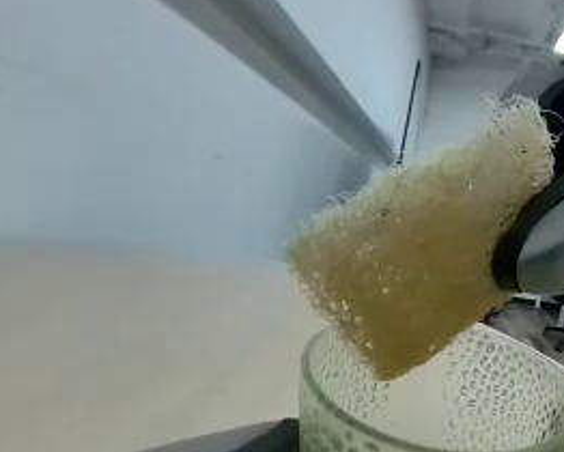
Question: Is it the spot at pixel (537, 164) or the spot at pixel (143, 190) that's closer to the camera?
Answer: the spot at pixel (537, 164)

Question: What distance separates the sponge at (420, 242) from the camera? [millimetres]
Answer: 68 mm

Question: hey which is further back, the spot at pixel (459, 57) or the spot at pixel (323, 113)
Answer: the spot at pixel (459, 57)

Question: Estimate how far from the lens the spot at pixel (528, 143) is. [millimetres]
Answer: 57 mm

